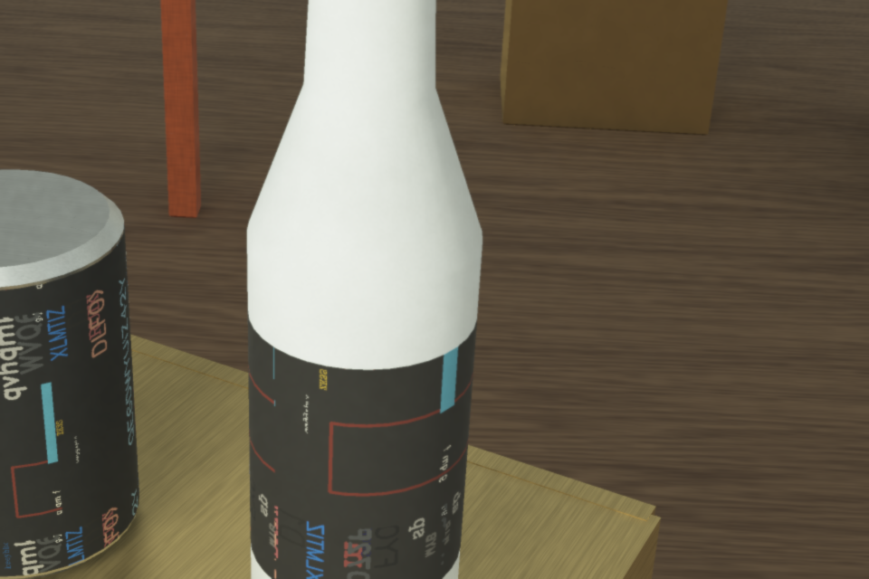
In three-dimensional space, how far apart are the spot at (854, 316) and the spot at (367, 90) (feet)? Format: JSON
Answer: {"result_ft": 7.1}
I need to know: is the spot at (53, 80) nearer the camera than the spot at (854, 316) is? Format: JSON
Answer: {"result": false}
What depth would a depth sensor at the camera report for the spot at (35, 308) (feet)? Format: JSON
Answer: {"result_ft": 1.4}
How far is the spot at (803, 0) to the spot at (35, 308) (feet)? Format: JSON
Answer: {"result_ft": 12.1}
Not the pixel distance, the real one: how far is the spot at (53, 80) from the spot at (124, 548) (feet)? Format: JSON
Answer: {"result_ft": 9.1}
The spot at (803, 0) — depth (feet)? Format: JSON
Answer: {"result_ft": 12.7}
